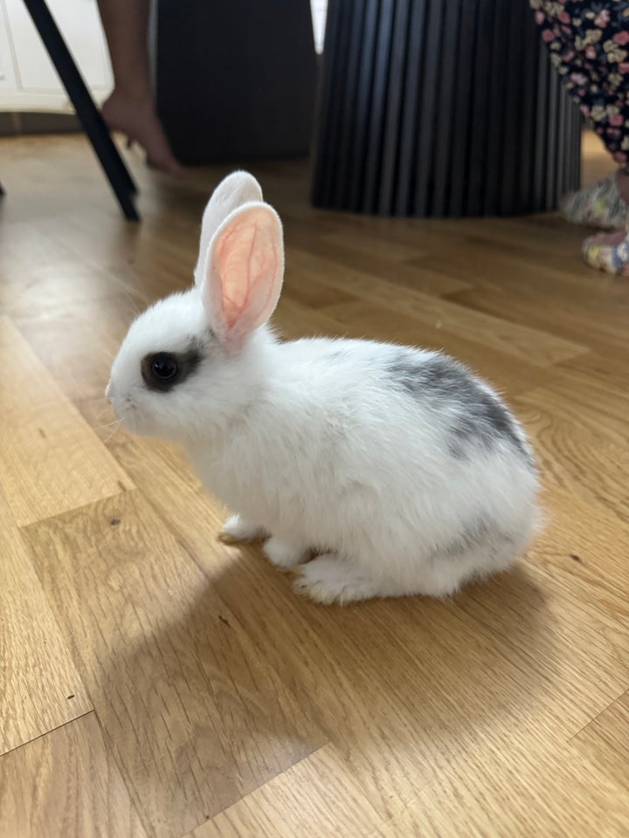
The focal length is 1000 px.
Question: Looking at this photo, what's the depth of point <29, 508> in metres? Just the number.
Answer: 0.485

Question: Work out how far the rabbit at <326, 427> is from the camera's viewpoint. Give it in metres. Just the number.
Answer: 0.409

Question: Determine whether point <262, 576> is located at a distance greater than 0.8 m from the camera. Reply YES or NO.
Answer: NO

Question: When you look at this photo, can you tell me which of the two, point <59, 484> or point <340, 637>, is positioned farther away from the camera that took it?
Answer: point <59, 484>

Question: How far is point <59, 484> to the rabbit at <326, 427> in metres? Just the number.
Answer: 0.167

